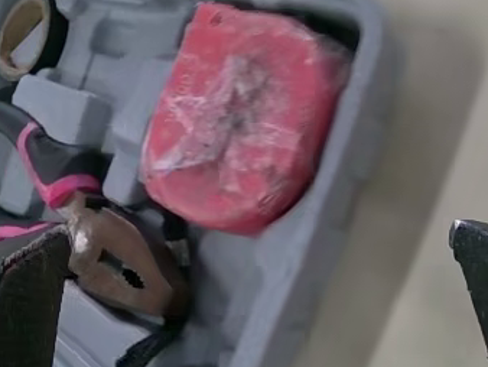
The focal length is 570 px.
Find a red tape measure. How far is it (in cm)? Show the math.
Location: (241, 114)
Edges: (201, 226), (283, 16)
Span in pixels = √((283 − 201)² + (226 − 16)²) = 225 px
Physical span ≈ 5.3 cm
Distance from the camera = focal length × physical span / span in pixels = 570 × 5.3 / 225 = 13.4 cm
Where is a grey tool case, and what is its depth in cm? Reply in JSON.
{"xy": [374, 94], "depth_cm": 12.5}
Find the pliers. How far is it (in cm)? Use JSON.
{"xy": [57, 161], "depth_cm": 19.1}
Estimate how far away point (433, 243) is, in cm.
11.7
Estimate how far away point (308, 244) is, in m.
0.12
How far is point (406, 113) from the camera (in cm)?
12.5
